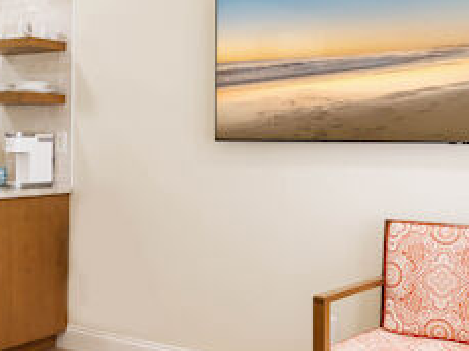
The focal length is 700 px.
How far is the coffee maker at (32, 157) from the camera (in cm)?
412.9
